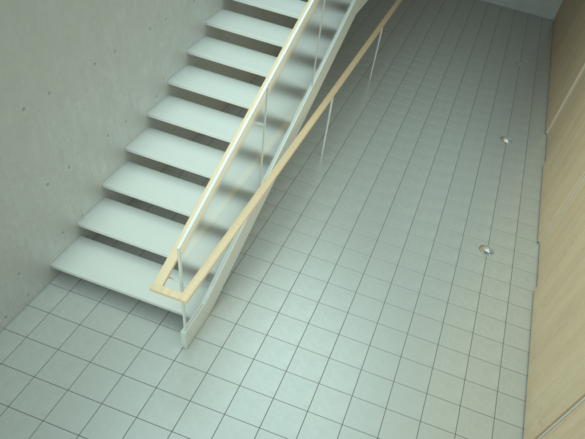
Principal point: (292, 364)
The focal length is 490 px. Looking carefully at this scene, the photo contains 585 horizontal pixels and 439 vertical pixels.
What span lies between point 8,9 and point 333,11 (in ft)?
11.0

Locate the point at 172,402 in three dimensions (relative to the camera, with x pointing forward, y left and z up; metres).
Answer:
(4.14, 1.03, -0.32)

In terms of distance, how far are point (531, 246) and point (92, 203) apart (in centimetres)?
516

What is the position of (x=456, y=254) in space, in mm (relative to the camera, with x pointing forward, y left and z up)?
(5801, -1956, 1317)

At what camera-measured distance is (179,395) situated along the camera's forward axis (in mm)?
4191

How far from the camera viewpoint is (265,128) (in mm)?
4477

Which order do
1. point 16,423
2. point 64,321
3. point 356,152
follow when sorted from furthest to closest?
point 356,152
point 64,321
point 16,423

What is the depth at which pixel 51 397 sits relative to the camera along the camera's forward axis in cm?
403

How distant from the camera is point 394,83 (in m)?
8.34

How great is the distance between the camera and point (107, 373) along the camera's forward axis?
4.23 metres

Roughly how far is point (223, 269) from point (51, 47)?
7.12ft

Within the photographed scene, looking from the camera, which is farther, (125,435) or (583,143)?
(583,143)

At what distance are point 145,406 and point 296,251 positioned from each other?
8.21 feet

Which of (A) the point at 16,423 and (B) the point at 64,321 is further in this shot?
(B) the point at 64,321

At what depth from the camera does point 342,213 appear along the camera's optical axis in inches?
236

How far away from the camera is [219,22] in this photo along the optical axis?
19.1ft

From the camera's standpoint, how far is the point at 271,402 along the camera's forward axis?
4.27m

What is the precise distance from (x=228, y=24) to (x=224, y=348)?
412 cm

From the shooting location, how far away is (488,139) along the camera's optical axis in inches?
298

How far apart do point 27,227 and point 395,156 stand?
4976 mm

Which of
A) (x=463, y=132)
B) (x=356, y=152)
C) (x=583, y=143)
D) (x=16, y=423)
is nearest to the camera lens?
(x=16, y=423)

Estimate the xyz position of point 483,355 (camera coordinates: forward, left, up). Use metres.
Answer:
(4.90, -1.92, 0.09)

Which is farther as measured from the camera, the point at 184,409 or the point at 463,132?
the point at 463,132
